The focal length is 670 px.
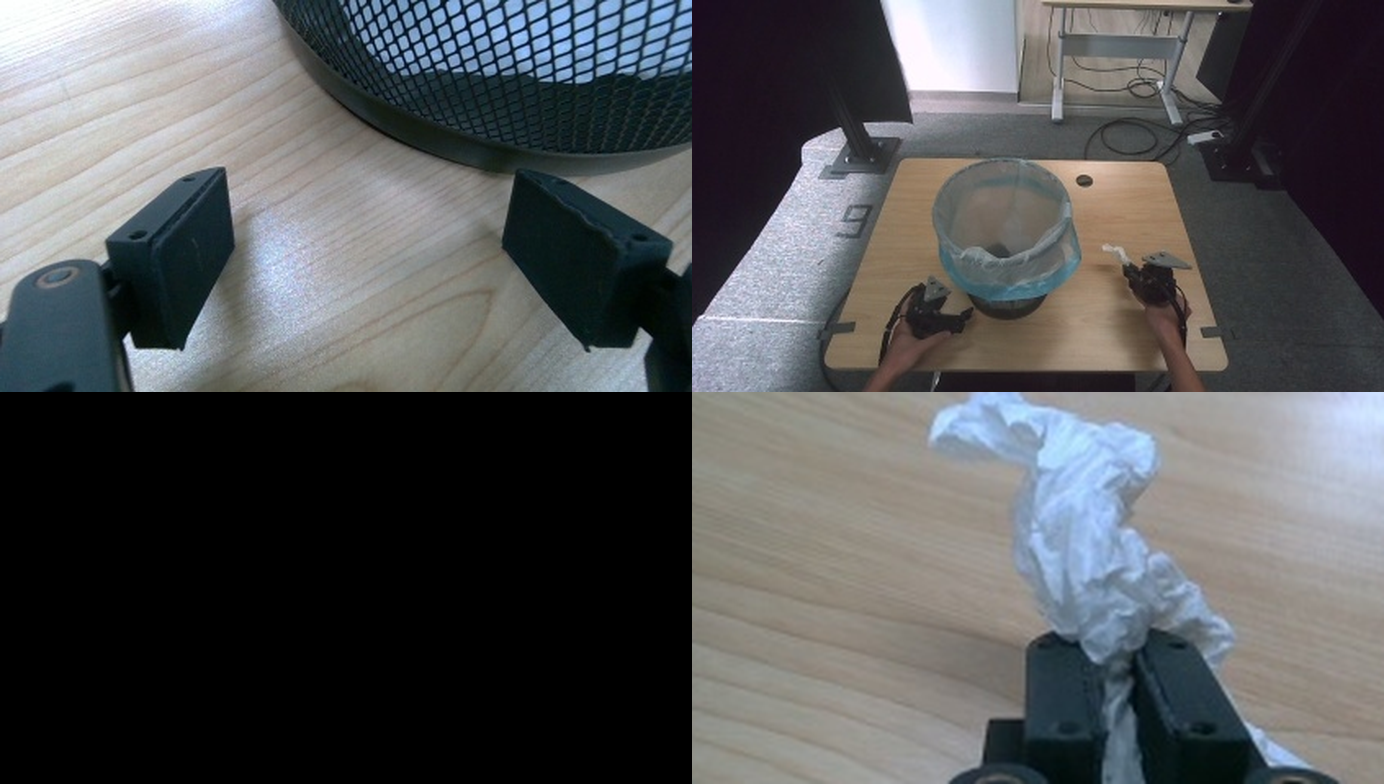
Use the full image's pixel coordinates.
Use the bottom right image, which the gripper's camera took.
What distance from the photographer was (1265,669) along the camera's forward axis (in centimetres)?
15.8

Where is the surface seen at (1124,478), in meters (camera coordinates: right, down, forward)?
(0.016, -0.020, 0.124)

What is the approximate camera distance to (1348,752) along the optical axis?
5.59 inches

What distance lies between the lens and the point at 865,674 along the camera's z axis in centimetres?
16.8

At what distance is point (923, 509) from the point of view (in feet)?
0.68

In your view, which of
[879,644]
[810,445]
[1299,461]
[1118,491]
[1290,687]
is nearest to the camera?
[1118,491]

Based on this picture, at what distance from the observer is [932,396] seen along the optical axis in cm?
24.8

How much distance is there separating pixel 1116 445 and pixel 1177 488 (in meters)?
0.08

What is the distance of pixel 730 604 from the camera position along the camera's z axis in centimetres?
18.9

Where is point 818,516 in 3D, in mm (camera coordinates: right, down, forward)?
(-68, -22, 210)

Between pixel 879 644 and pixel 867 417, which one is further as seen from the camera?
pixel 867 417

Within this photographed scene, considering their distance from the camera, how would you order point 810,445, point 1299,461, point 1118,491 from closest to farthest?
point 1118,491 → point 1299,461 → point 810,445

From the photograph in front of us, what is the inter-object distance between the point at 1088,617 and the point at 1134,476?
0.04 metres

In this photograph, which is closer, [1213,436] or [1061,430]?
[1061,430]

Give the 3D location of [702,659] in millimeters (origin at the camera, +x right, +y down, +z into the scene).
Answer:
(-89, 19, 177)

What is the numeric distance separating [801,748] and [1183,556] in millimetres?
111

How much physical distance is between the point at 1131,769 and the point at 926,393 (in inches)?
7.54

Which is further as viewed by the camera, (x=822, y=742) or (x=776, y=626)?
(x=776, y=626)

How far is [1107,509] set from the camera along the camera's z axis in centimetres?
11.4

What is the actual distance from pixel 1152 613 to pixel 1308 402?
15.0 cm

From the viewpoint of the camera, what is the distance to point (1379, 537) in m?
0.18

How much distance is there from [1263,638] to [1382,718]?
0.107ft

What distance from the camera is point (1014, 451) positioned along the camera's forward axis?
13.5cm
